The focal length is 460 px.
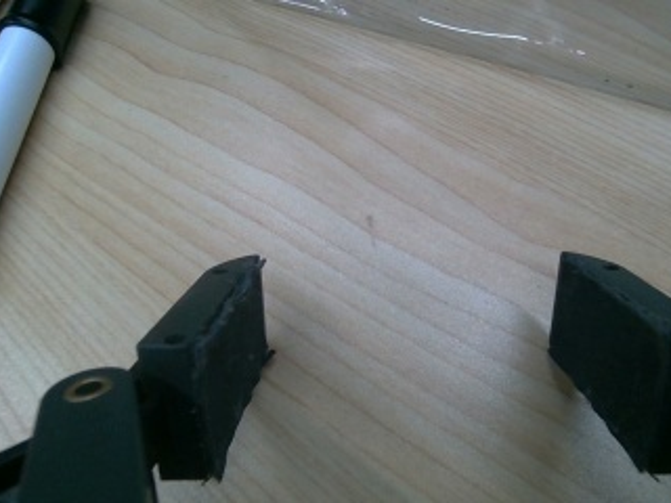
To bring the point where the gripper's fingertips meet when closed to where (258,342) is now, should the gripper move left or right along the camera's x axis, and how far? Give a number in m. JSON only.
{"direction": "left", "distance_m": 0.033}

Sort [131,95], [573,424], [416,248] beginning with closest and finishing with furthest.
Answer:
1. [573,424]
2. [416,248]
3. [131,95]

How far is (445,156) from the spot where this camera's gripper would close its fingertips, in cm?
4.5

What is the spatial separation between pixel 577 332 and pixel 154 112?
136 millimetres

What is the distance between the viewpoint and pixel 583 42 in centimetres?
15.6

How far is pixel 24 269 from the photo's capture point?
12.1cm

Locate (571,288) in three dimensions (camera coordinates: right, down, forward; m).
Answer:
(0.044, 0.007, 0.081)

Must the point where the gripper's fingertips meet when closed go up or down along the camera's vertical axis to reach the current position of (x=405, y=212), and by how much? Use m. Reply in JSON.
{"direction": "up", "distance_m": 0.019}

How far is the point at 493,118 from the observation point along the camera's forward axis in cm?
13.9

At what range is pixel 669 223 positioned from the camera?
4.57 inches

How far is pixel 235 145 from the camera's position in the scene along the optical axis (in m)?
0.14

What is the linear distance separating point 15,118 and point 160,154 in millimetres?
42

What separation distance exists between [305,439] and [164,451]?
36 millimetres

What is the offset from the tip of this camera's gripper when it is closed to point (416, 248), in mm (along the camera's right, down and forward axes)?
(4, -9, 6)

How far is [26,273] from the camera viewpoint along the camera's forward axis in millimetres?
121

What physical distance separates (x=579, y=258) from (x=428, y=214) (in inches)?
1.80

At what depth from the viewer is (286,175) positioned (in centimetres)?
13.2

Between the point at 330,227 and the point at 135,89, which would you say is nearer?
the point at 330,227

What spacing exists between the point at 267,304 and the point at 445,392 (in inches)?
1.83

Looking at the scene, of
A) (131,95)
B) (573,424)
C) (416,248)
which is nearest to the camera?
(573,424)

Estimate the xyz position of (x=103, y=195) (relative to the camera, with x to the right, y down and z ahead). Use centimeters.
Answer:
(-6.5, -1.6, 13.2)

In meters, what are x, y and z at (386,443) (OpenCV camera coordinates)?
(0.011, 0.040, 0.094)

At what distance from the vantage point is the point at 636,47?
0.503 feet

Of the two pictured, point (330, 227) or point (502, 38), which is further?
point (502, 38)

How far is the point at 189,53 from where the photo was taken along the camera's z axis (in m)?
0.16

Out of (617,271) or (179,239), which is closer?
(617,271)

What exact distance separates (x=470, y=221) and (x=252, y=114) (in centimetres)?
7.6
